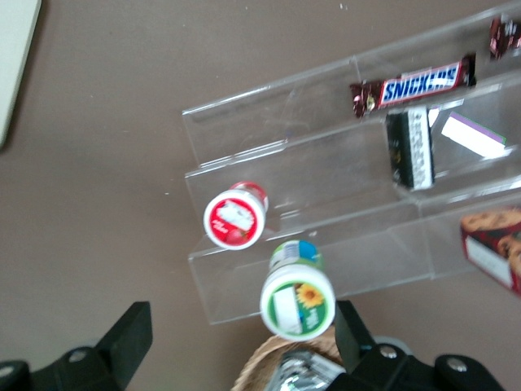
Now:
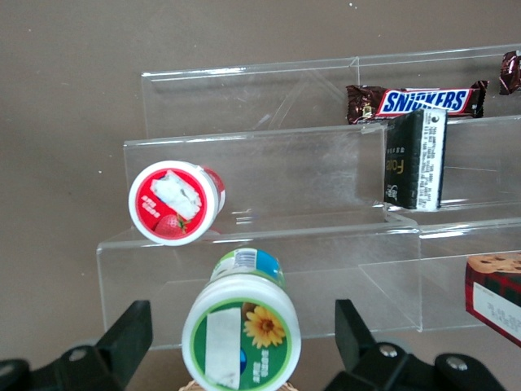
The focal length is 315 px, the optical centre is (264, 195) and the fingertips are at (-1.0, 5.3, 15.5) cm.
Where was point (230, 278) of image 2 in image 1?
[283, 268]
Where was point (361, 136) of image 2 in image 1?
[366, 131]
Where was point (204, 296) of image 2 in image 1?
[269, 282]
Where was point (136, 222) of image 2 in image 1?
[212, 238]
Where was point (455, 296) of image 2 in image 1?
[456, 248]
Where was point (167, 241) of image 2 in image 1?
[236, 247]
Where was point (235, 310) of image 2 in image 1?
[289, 289]
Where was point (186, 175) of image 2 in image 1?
[238, 201]
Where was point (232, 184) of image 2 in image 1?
[271, 189]
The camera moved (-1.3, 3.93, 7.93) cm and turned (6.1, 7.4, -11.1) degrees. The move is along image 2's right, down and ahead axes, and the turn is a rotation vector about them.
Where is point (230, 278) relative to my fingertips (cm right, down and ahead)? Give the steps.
In image 1: (283, 268)
Lens distortion: small
Corrected for the turn = (283, 268) rotated by (-6.1, -7.4, 11.1) degrees = (224, 303)
Parallax in y = 303 - 278 = 25 px
Pixels from centre = 303 - 195 = 108 px
Depth = (focal length * move down - pixels from centre * move ahead) / parallax = (315 * 3.93 - 108 * 7.93) / 25 = (1237.95 - 856.44) / 25 = 381.51 / 25 = 15.3 cm
Right of the camera = (x - centre x) * depth / focal length = (230 - 264) * 15.3 / 315 = -1.7 cm
Down from the camera = (y - centre y) * depth / focal length = (278 - 195) * 15.3 / 315 = 4.0 cm
From the fingertips = (right, down, depth) - fingertips = (-1.7, 4.0, 15.3) - (-1.0, 5.3, 15.5) = (-0.7, -1.3, -0.2) cm
Is that point where the fingertips would close? maybe
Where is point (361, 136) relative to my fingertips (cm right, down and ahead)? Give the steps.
In image 1: (366, 131)
Lens distortion: small
Corrected for the turn = (366, 131) rotated by (-6.1, -7.4, 11.1) degrees = (329, 183)
Parallax in y = 183 - 136 = 47 px
Pixels from centre = 183 - 195 = -12 px
Depth = (focal length * move down - pixels from centre * move ahead) / parallax = (315 * 3.93 - (-12) * 7.93) / 47 = (1237.95 - (-95.16)) / 47 = 1333.11 / 47 = 28.4 cm
Right of the camera = (x - centre x) * depth / focal length = (361 - 264) * 28.4 / 315 = 8.7 cm
Down from the camera = (y - centre y) * depth / focal length = (136 - 195) * 28.4 / 315 = -5.3 cm
From the fingertips = (right, down, depth) - fingertips = (8.7, -5.3, 28.4) - (-1.0, 5.3, 15.5) = (9.7, -10.6, 12.9) cm
Is that point where the fingertips would close? no
